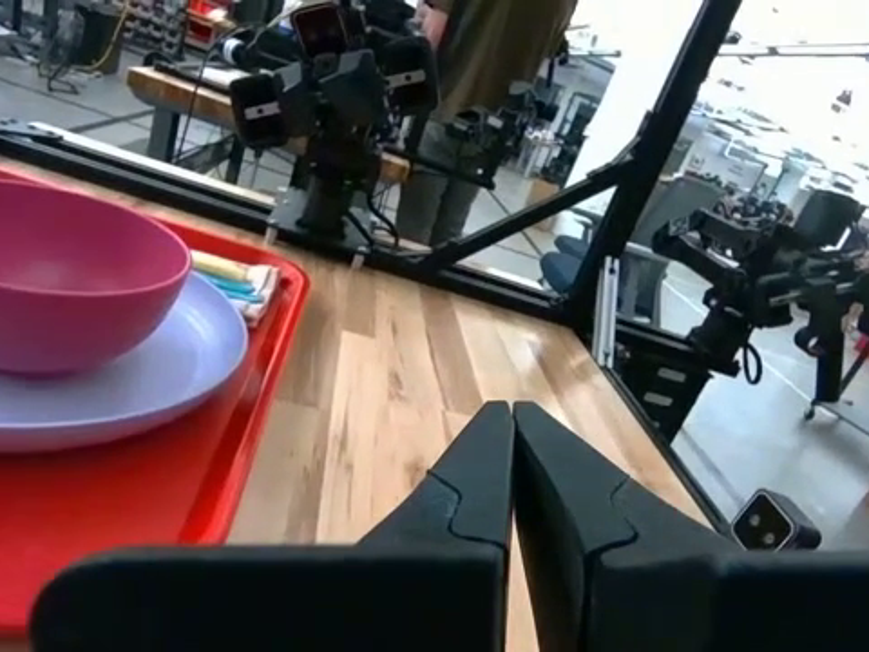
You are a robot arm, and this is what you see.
Input: How much does the wrist need to advance for the fingertips to be even with the bowl at x=35, y=274?
Output: 26.3 cm
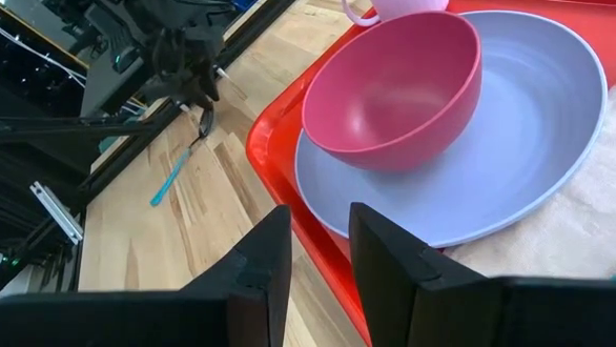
Input: How much does the wrist need to advance for the fingertips to be even with the lavender plate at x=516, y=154?
Output: 14.9 cm
